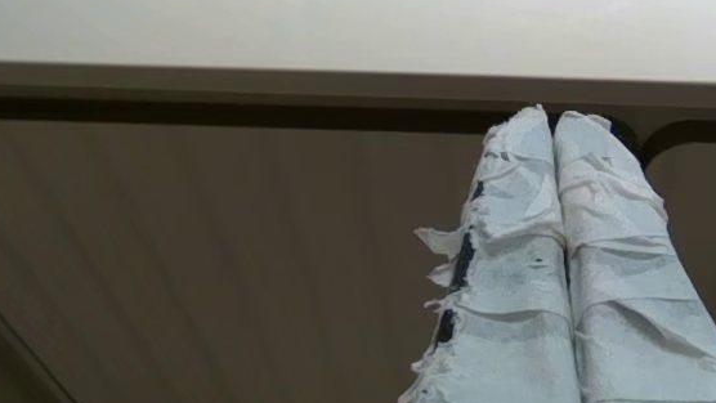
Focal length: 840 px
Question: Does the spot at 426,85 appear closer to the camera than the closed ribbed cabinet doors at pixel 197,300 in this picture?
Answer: yes

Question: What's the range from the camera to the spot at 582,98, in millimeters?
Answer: Around 354 millimeters.

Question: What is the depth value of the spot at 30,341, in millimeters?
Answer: The camera is 656 millimeters from the spot at 30,341.

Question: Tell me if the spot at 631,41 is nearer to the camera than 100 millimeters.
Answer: no

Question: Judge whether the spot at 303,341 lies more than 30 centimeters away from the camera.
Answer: yes

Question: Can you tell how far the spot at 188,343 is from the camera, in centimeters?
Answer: It's about 62.6 centimeters away.

